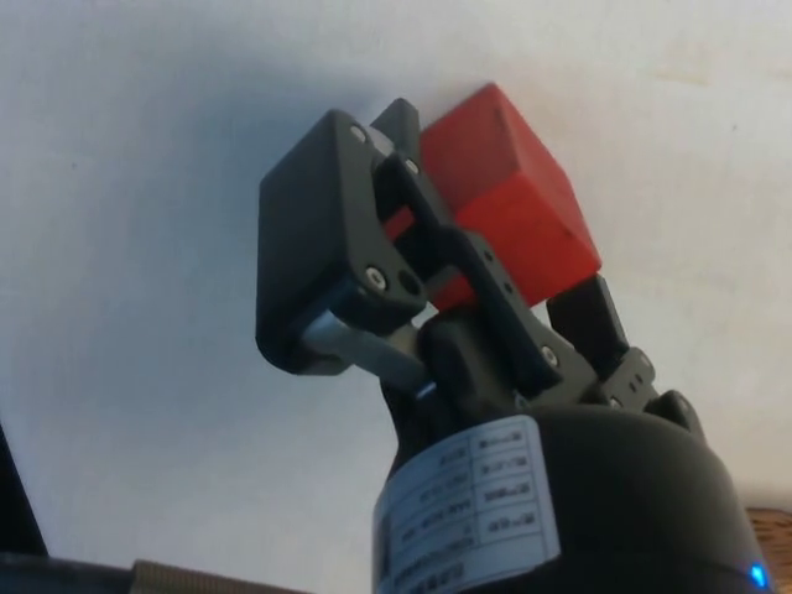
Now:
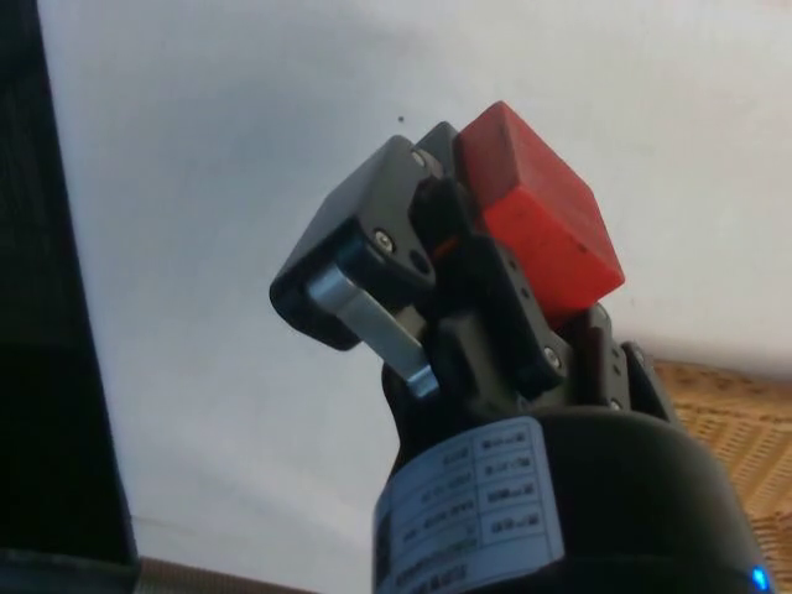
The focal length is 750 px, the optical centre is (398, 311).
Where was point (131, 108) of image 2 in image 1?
[33, 247]
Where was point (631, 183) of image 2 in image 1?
[704, 323]
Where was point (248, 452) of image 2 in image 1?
out of view
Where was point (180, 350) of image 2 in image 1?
[124, 506]
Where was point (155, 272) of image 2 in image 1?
[84, 427]
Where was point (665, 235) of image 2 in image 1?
[742, 379]
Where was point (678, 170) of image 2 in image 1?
[767, 307]
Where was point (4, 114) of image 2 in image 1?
out of view
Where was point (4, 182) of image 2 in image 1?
out of view
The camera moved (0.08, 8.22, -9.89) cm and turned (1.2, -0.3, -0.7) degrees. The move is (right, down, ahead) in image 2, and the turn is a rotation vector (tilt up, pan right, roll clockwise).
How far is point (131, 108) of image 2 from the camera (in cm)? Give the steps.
Match in image 1: (33, 247)
Lens distortion: small
Corrected for the turn = (33, 247) rotated by (-1.2, 0.3, 0.7) degrees = (39, 259)
Disparity in y = 259 - 108 = 151 px
Pixels from centre = 259 - 311 = -52 px
Depth = (focal length * move down - pixels from centre * move ahead) / disparity = (750 * 8.22 - (-52) * (-9.89)) / 151 = (6165 - 514.28) / 151 = 5650.72 / 151 = 37.4 cm
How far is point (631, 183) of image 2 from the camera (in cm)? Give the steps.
Match in image 1: (704, 323)
Lens distortion: small
Corrected for the turn = (704, 323) rotated by (-1.2, 0.3, 0.7) degrees = (709, 343)
Disparity in y = 343 - 183 = 160 px
Pixels from centre = 343 - 311 = 32 px
Depth = (focal length * move down - pixels from centre * move ahead) / disparity = (750 * 8.22 - 32 * (-9.89)) / 160 = (6165 - (-316.48)) / 160 = 6481.48 / 160 = 40.5 cm
